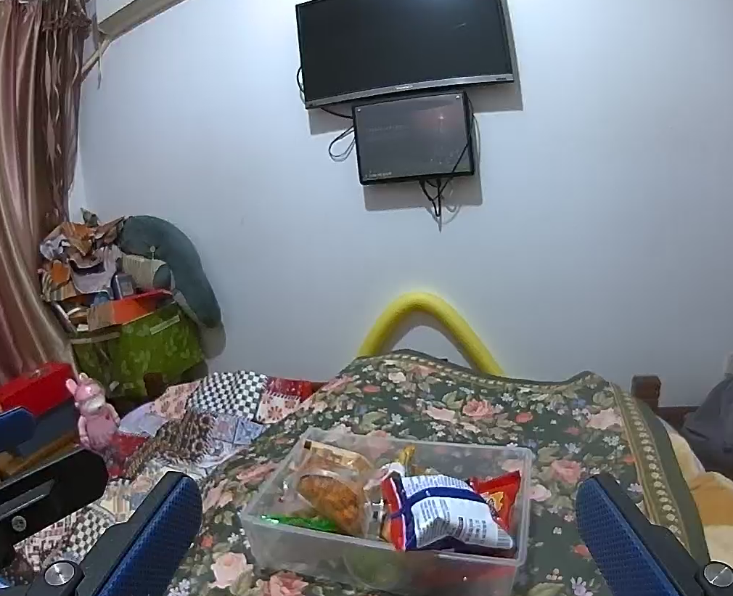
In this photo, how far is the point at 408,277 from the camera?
5.336ft

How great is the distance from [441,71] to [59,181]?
183.6cm

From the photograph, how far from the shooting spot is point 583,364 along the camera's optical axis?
4.935 feet

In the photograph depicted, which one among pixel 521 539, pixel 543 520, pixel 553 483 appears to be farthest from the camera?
pixel 553 483

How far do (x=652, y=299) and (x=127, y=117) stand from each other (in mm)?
2375

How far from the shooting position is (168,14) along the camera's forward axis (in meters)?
1.637

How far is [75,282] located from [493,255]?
1.704 metres

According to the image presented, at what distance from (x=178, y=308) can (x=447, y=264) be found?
111.8cm

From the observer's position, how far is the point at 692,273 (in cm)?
129.6

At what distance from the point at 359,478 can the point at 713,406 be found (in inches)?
55.62

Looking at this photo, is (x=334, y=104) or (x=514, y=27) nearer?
(x=514, y=27)

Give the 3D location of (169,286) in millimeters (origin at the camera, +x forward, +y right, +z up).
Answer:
(1751, -820, 66)

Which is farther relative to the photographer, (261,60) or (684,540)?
(261,60)

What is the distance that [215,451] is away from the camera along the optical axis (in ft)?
3.402

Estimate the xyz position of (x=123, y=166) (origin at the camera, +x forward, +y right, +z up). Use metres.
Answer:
(1.895, -1.177, 0.670)

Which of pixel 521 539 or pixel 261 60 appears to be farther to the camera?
pixel 261 60

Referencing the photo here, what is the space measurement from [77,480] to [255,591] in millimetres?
334

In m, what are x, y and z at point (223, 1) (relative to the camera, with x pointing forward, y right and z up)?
(1.555, -0.615, 1.295)

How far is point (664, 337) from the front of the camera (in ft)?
4.536

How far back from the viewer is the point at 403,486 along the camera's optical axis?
35.4 cm

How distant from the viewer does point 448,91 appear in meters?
1.367

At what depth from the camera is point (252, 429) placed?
107.5 centimetres

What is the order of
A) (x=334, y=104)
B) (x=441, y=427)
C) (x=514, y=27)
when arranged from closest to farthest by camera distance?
(x=441, y=427)
(x=514, y=27)
(x=334, y=104)
